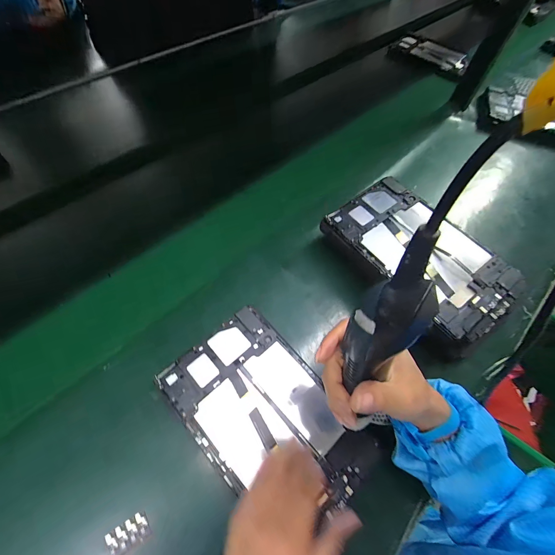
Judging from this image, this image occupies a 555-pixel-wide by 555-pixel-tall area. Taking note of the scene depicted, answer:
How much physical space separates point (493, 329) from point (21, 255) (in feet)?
2.495

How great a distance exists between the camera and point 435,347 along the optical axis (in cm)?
42.5

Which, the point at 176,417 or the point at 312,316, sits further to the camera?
the point at 312,316

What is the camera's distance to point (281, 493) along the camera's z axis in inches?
10.21

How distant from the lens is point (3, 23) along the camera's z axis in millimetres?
742

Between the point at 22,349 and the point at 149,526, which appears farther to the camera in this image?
the point at 22,349

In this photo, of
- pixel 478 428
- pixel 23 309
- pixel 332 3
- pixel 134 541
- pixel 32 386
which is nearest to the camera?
pixel 478 428

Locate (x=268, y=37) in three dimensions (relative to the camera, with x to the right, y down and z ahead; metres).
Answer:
(-0.029, -0.778, 0.938)

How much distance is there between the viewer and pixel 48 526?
0.301 metres

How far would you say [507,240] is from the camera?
0.563 metres

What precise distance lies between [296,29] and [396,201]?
1.049m

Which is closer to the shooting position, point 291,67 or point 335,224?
point 335,224

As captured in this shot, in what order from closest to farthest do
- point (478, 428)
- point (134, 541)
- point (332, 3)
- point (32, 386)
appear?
point (478, 428) → point (134, 541) → point (32, 386) → point (332, 3)

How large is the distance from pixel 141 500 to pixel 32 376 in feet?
0.667

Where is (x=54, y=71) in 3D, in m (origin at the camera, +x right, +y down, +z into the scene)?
(-0.645, -0.597, 0.839)

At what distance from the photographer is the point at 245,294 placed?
1.441 ft

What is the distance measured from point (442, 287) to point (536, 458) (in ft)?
1.185

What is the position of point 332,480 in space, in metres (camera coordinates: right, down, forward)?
(0.060, 0.222, 0.316)

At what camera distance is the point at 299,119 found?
2.440 feet

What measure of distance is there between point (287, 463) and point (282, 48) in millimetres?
1374

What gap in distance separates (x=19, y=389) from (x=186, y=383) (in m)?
0.205

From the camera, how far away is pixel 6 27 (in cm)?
74.8

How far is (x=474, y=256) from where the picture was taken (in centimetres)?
39.6
